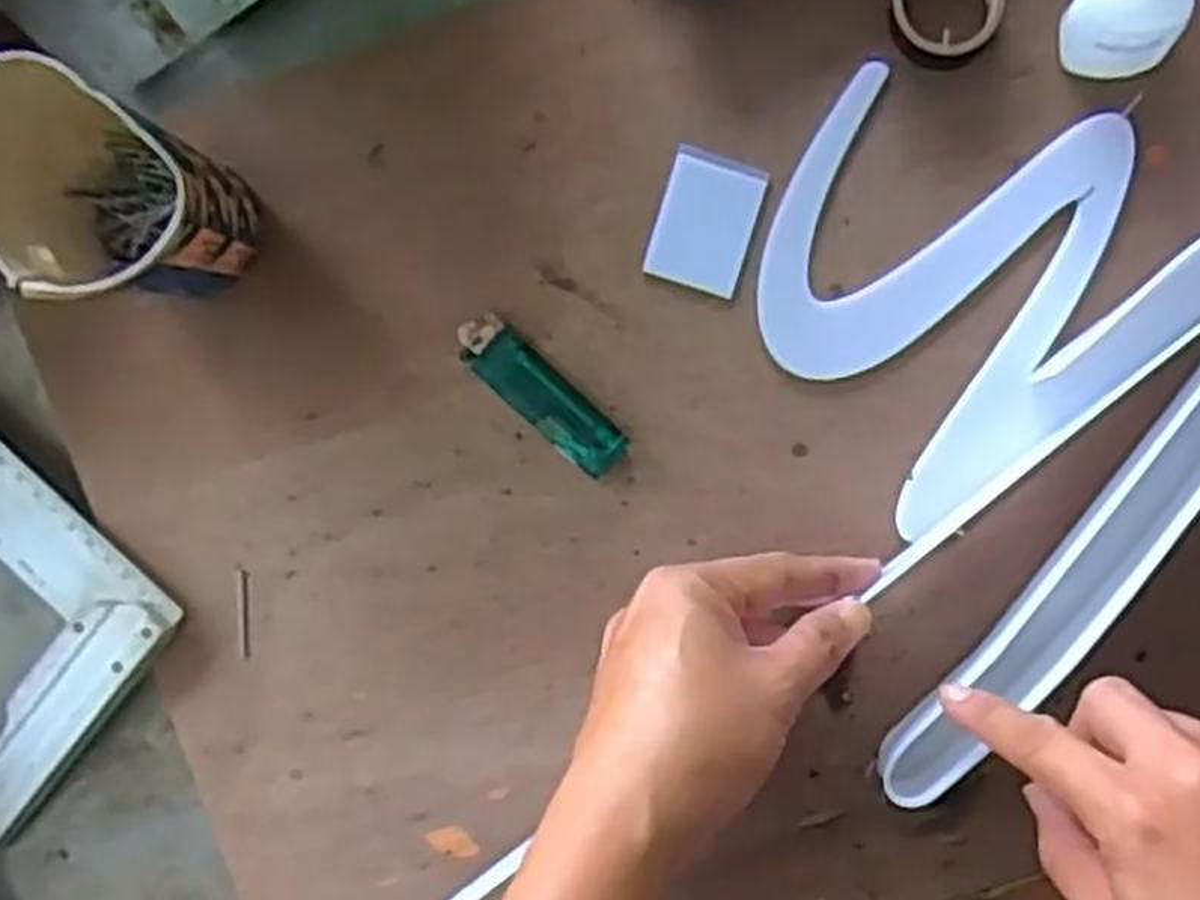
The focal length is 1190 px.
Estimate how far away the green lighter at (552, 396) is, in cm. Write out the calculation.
Edges: (465, 324), (616, 465)
True size ≈ 8.5 cm
Size in pixels = √((616 − 465)² + (465 − 324)²) = 207 px
Distance from the camera = focal length × true size ÷ size in pixels = 1190 × 8.5 ÷ 207 = 48.9 cm
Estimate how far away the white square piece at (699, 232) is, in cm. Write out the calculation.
Edges: (726, 158), (685, 288)
True size ≈ 5.6 cm
Size in pixels = √((726 − 685)² + (288 − 158)²) = 136 px
Distance from the camera = focal length × true size ÷ size in pixels = 1190 × 5.6 ÷ 136 = 49.0 cm
